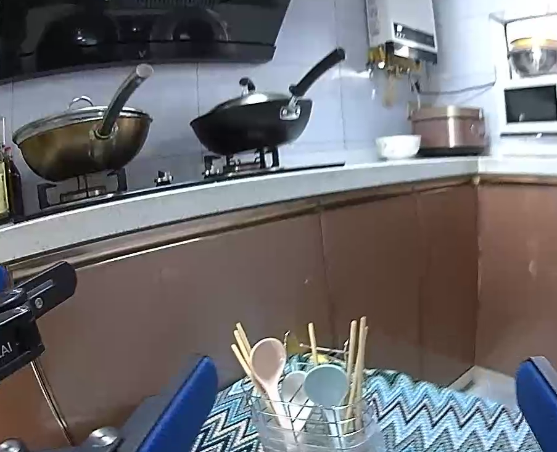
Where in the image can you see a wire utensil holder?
(322, 439)

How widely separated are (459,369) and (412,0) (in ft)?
4.998

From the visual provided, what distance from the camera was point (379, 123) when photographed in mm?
1554

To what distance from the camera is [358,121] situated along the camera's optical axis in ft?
4.913

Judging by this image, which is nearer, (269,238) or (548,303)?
(269,238)

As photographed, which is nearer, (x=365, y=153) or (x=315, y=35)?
(x=315, y=35)

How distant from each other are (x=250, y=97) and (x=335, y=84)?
2.250ft

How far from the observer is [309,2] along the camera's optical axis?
1.327m

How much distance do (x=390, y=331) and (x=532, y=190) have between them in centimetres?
55.8

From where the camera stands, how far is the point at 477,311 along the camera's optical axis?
1.098 metres

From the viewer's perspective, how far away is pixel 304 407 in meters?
0.408

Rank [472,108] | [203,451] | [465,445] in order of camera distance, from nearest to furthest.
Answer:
[465,445] → [203,451] → [472,108]

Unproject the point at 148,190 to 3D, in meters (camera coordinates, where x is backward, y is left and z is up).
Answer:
(-0.649, 0.233, 0.063)

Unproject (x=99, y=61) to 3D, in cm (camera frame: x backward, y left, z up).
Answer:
(-92.5, 53.2, 45.8)

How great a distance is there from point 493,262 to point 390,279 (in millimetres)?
422

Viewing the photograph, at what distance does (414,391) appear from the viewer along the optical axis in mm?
521

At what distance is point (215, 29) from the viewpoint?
1042mm

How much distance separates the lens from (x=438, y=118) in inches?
54.46
